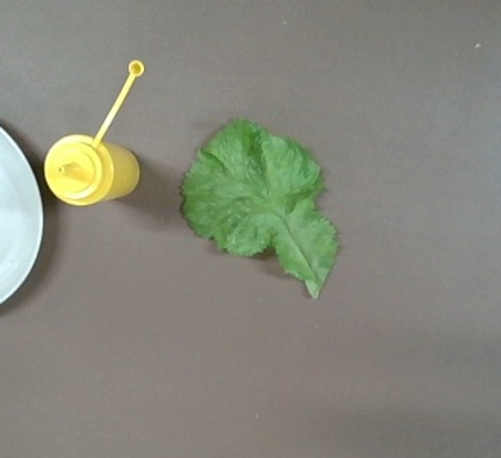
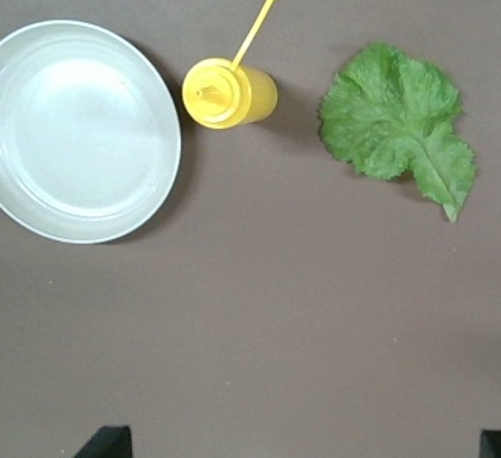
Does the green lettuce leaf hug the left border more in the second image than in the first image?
no
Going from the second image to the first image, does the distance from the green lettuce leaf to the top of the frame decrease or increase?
increase
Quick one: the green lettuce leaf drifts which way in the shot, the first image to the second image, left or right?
right
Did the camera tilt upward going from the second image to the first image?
yes
